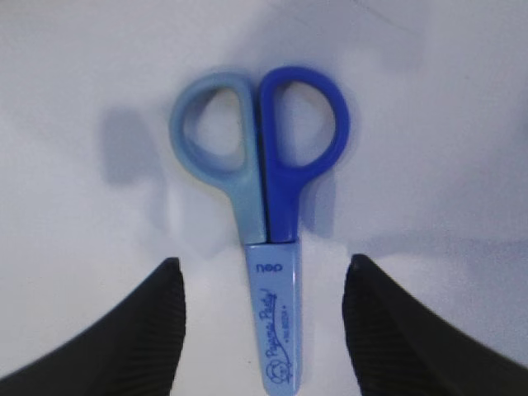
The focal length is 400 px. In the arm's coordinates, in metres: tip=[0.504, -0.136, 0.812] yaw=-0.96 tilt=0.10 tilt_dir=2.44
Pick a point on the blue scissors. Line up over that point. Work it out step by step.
Blue scissors: pixel (262, 214)
Where the gripper would land: (264, 245)
Error right in the picture ≈ -0.001 m
Error up in the picture ≈ 0.011 m
Picture right, in the arm's axes = (cos(yaw), sin(yaw)) = (cos(-0.96), sin(-0.96)) = (0.574, -0.819)
Picture up, in the arm's axes = (-sin(yaw), cos(yaw)) = (0.819, 0.574)
Move = error right * picture right + error up * picture up = -0.001 * (0.574, -0.819) + 0.011 * (0.819, 0.574) = (0.008, 0.007) m
New position = tip + move = (0.504, -0.136) + (0.008, 0.007) = (0.512, -0.129) m
Length of the move = sqrt(0.008^2 + 0.007^2) = 0.011 m
Lined up before the move (within 0.02 m)? 0.011 < 0.02, so yes
